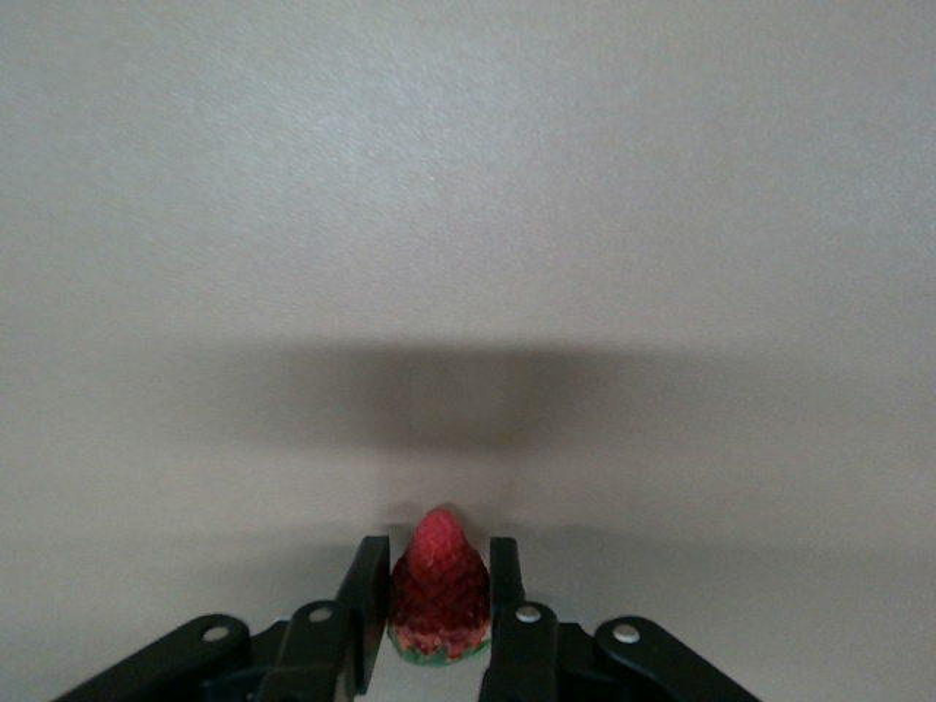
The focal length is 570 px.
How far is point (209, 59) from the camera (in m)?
0.14
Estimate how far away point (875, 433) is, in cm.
17.0
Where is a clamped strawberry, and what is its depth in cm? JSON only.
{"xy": [436, 593], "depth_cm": 14.7}
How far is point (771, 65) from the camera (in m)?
0.15
